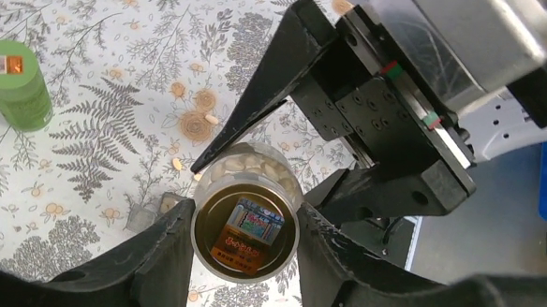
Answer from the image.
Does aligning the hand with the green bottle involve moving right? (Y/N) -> N
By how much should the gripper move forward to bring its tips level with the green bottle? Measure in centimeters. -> The remaining forward travel before the fingers are even with the green bottle is 18.7 cm.
